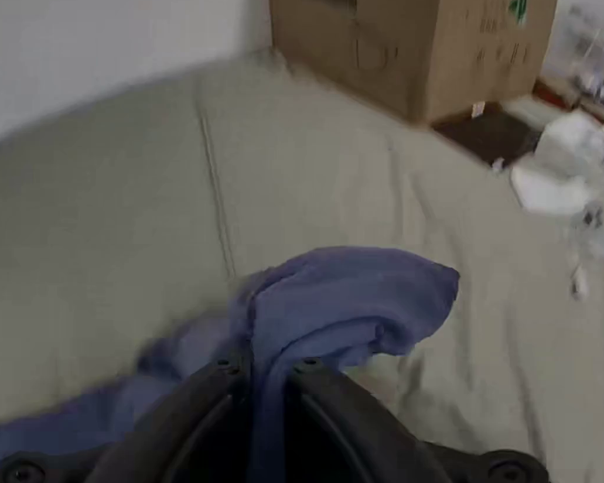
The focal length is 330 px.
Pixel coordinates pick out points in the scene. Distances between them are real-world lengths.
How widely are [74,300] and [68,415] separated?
0.145m

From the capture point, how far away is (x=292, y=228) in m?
0.408

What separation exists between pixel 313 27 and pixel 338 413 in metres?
0.840

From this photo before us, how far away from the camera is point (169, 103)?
65.1 centimetres

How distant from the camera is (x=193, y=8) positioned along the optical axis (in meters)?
0.714

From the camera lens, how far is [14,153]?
54.8cm

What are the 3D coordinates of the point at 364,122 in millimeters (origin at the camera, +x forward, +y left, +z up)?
(585, -118, 217)

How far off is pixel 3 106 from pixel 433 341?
1.041 m

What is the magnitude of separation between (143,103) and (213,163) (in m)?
0.335

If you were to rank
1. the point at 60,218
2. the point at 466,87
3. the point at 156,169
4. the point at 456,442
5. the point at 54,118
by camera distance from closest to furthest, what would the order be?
the point at 456,442
the point at 60,218
the point at 156,169
the point at 466,87
the point at 54,118

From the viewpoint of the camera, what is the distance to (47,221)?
16.17 inches

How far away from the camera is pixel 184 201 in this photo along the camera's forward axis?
439 mm

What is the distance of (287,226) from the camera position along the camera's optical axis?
409 millimetres

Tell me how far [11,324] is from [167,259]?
0.224m

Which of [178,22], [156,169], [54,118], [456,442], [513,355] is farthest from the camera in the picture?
[178,22]

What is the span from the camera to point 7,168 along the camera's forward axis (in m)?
0.512

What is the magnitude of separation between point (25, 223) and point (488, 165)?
30.39 inches

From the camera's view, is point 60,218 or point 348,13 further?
point 348,13

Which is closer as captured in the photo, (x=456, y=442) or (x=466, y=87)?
(x=456, y=442)

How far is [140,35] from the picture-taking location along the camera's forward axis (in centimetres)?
68.7

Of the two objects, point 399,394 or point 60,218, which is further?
point 60,218

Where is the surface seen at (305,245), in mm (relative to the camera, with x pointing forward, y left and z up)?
(391, -4, -4)

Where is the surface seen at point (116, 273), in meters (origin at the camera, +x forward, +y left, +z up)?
(0.356, 0.220, -0.042)
